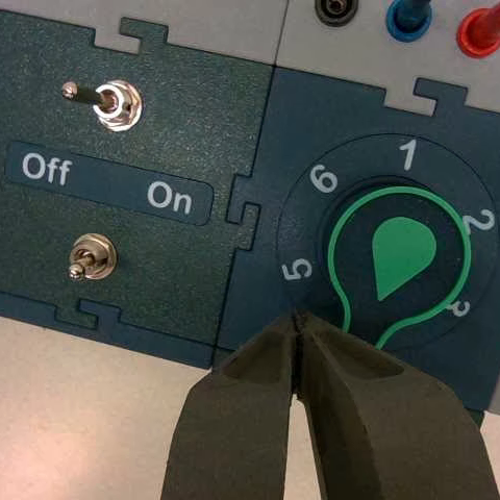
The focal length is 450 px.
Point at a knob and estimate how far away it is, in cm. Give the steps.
Location: (403, 257)
Endpoints: (330, 279), (469, 243)
Size in the image = √((469 - 330)² + (279 - 243)²) = 144 px
True size ≈ 4.1 cm
Depth = focal length · true size / size in the image = 450 · 4.1 / 144 = 12.8 cm
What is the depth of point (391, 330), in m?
0.138
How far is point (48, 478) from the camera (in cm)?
28.4
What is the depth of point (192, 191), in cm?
15.4
